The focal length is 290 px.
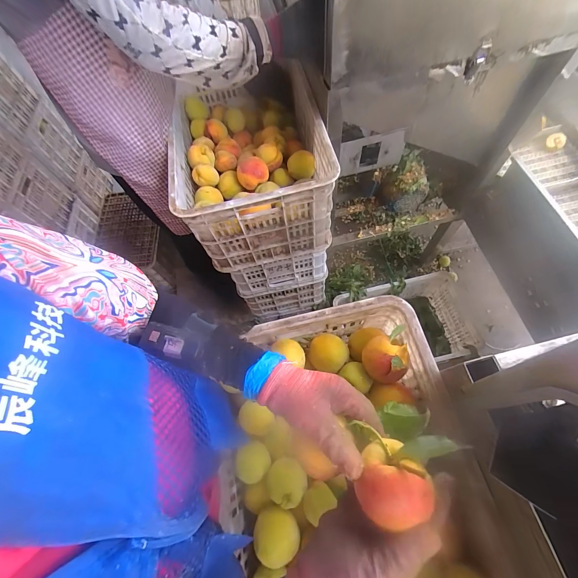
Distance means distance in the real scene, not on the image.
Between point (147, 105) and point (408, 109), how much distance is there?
59.8 cm

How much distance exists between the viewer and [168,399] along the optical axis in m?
0.26

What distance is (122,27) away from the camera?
418 mm

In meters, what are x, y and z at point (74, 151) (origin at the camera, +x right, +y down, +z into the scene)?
(-1.133, -0.727, 1.517)

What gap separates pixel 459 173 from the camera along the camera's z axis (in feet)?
3.55

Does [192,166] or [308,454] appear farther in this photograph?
[192,166]

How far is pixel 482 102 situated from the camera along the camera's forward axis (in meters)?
0.75

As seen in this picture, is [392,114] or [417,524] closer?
[417,524]

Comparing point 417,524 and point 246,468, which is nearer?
point 417,524

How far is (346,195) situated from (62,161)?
4.613 feet

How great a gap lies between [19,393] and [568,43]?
3.557 ft

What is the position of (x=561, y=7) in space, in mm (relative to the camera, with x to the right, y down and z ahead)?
(548, -566, 579)

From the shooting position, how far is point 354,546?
0.798 ft

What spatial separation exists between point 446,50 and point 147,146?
659mm

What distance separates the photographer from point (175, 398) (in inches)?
10.50

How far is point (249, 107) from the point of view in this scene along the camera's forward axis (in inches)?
35.08

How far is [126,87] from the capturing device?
21.76 inches

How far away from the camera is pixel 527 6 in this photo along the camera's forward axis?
567mm

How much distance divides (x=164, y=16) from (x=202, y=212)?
0.973ft

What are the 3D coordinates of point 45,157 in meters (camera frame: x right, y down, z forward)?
(-1.109, -0.596, 1.309)

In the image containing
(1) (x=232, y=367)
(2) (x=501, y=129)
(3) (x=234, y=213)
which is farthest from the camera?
(2) (x=501, y=129)

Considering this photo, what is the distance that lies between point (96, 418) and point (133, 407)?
33 mm

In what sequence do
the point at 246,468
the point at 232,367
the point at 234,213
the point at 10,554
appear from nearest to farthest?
the point at 10,554 < the point at 232,367 < the point at 246,468 < the point at 234,213
